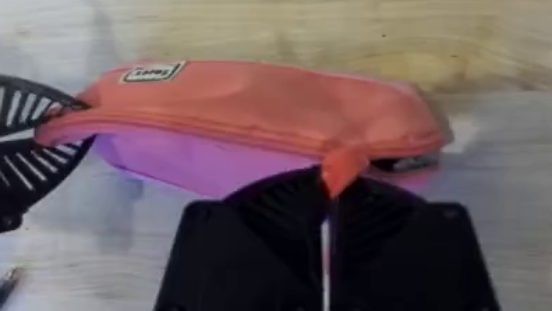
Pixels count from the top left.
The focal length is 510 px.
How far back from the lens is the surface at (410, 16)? around 30.8 cm
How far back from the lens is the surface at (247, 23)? around 34.1 cm
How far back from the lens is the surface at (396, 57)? around 31.1 cm
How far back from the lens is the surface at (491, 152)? around 29.4 cm
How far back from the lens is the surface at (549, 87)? around 28.4 cm
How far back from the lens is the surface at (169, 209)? around 35.8 cm
